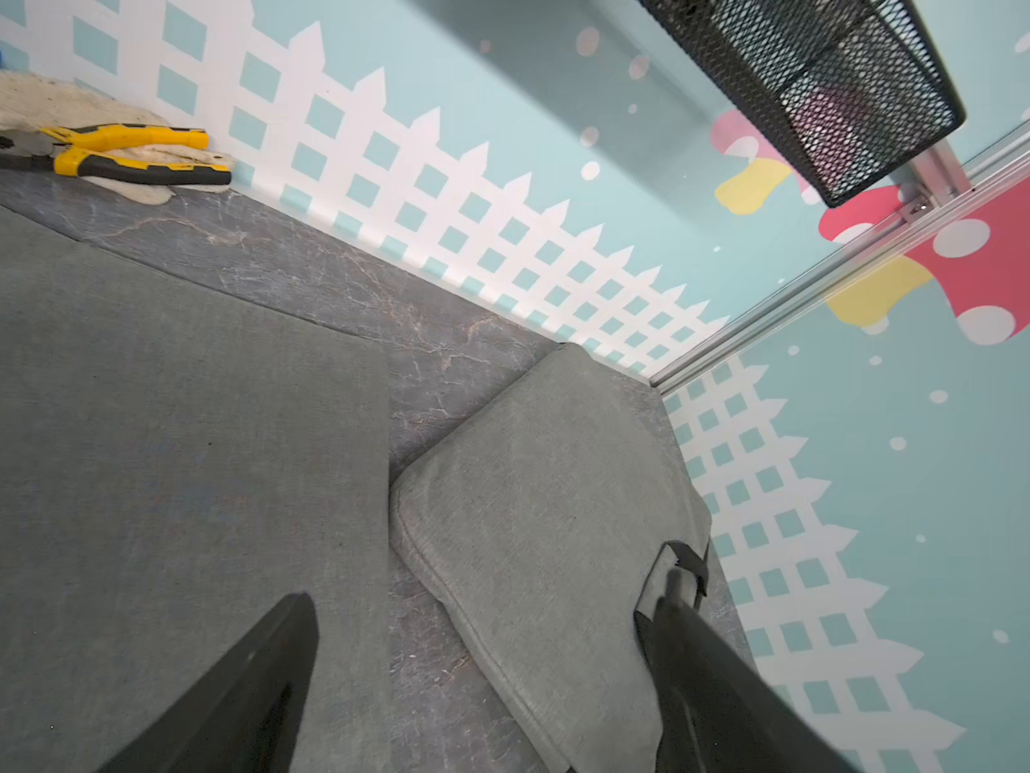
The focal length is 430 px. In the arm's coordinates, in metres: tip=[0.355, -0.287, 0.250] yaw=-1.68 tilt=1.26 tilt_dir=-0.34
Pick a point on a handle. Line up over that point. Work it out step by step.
Handle: pixel (77, 162)
Where the gripper would land: (252, 709)
Error right in the picture ≈ -0.229 m
Error up in the picture ≈ 0.314 m
Picture right, in the arm's axes = (cos(yaw), sin(yaw)) = (cos(-1.68), sin(-1.68)) = (-0.109, -0.994)
Picture up, in the arm's axes = (-sin(yaw), cos(yaw)) = (0.994, -0.109)
Move = error right × picture right + error up × picture up = -0.229 × (-0.109, -0.994) + 0.314 × (0.994, -0.109) = (0.337, 0.193) m
Goal = tip + move = (0.355, -0.287) + (0.337, 0.193) = (0.692, -0.094) m
Distance to move = √(0.337² + 0.193²) = 0.388 m
Lined up before moving (within 0.02 m)? 0.388 ≥ 0.02, so no
